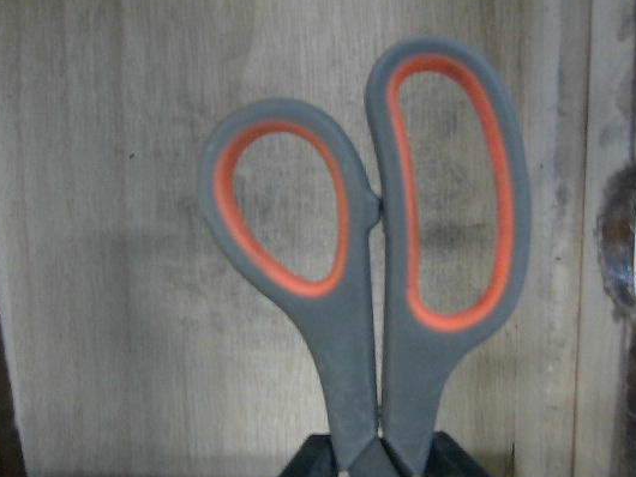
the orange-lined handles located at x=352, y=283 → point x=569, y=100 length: 0.105 m.
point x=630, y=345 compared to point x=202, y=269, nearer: Point x=630, y=345.
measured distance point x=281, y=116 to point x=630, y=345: 0.115 m.
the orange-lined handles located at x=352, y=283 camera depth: 0.138 m.
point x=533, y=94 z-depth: 0.205 m.
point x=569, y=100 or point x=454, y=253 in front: Point x=569, y=100.
